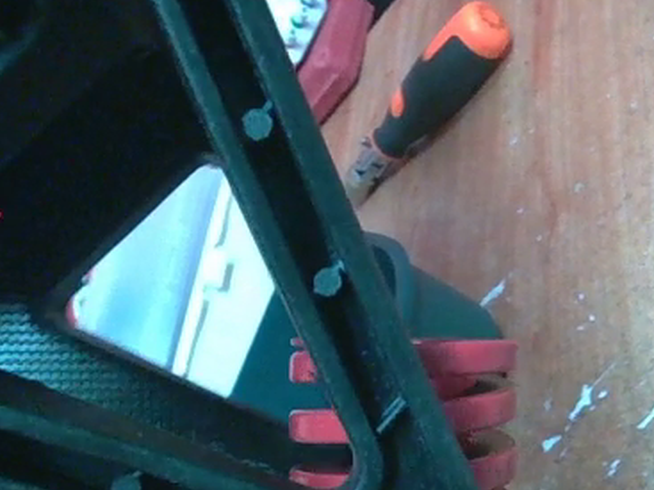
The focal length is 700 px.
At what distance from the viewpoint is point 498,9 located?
0.446 meters

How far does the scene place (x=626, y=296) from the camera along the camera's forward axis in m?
0.247

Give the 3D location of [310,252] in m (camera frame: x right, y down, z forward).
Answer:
(-0.001, 0.001, 0.065)

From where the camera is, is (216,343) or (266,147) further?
(216,343)

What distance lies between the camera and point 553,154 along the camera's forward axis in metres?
0.327

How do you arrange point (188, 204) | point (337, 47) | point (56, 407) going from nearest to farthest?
point (56, 407), point (188, 204), point (337, 47)

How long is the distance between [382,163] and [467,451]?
411mm

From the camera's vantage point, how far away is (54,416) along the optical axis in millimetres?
60

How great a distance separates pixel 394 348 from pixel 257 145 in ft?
0.073

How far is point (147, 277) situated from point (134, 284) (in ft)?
0.037

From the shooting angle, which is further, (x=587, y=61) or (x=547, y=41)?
(x=547, y=41)

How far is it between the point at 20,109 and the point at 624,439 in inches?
8.51

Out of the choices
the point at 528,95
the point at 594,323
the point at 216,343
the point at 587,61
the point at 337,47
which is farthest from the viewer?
the point at 337,47

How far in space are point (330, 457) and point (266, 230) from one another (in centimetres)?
3.4

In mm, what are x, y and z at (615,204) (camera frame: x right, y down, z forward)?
(117, -17, 273)

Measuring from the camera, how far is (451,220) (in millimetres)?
389

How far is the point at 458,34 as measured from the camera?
39.7cm

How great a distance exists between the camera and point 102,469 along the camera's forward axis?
2.50 inches

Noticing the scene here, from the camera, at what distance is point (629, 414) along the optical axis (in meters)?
0.223

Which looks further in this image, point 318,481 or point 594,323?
point 594,323

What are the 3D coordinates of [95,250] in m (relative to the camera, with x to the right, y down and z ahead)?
(-0.032, 0.001, 0.102)

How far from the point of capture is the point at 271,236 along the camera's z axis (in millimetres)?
63

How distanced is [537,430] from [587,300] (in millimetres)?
55
